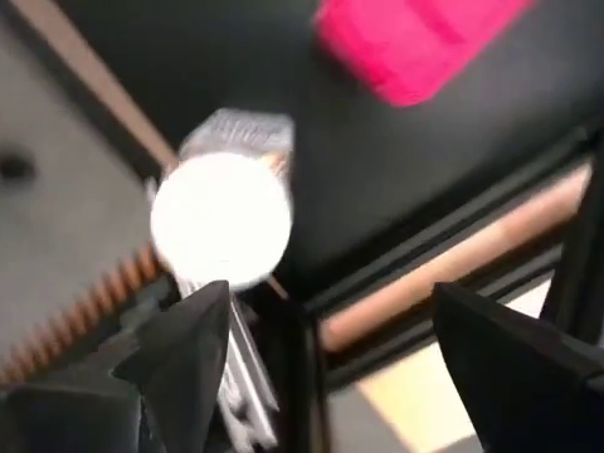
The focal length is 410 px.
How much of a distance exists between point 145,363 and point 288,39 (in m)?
0.187

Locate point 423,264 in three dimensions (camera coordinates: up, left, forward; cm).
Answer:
(-2.3, -7.3, 24.7)

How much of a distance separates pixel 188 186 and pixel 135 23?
127mm

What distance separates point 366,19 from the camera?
0.131 meters

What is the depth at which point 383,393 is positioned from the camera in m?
0.294

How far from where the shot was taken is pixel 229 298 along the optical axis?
0.104 metres

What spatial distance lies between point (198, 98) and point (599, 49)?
8.29 inches

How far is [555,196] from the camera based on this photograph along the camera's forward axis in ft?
0.754

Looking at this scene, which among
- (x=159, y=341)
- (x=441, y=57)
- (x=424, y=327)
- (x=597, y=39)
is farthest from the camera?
(x=424, y=327)

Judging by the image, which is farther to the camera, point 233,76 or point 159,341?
point 233,76

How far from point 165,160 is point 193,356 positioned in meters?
0.176

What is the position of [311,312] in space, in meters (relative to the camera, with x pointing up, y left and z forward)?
(-0.054, -0.006, 0.256)

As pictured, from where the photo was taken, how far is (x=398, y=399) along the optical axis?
0.977 feet

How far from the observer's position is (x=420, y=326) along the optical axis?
0.266 m

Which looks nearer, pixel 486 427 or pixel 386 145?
pixel 486 427

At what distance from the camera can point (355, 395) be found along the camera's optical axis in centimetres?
29.2

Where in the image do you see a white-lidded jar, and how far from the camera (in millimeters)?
(223, 214), 132 millimeters

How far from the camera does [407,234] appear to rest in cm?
24.4
